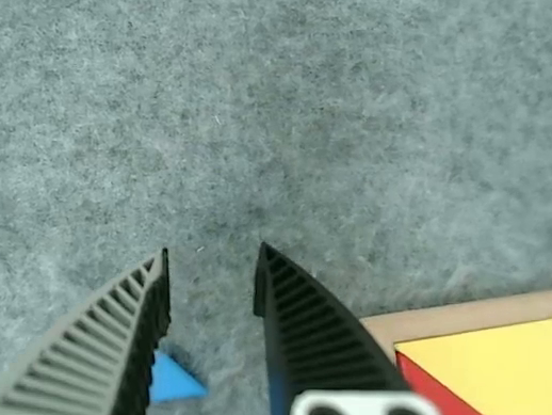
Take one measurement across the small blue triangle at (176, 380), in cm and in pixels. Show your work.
Actual size ≈ 1.3 cm
Opposite edges: (174, 359), (179, 399)
Apparent size = sqrt((179 - 174)^2 + (399 - 359)^2) = 40 px
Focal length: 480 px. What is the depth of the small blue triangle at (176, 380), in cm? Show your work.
Distance = focal length * actual size / apparent size = 480 * 1.3 / 40 = 15.6 cm
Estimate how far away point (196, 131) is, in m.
0.195
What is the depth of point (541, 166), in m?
0.213
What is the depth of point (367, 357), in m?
0.089
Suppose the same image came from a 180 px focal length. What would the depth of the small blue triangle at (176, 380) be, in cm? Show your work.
Distance = focal length * actual size / apparent size = 180 * 1.3 / 40 = 5.8 cm
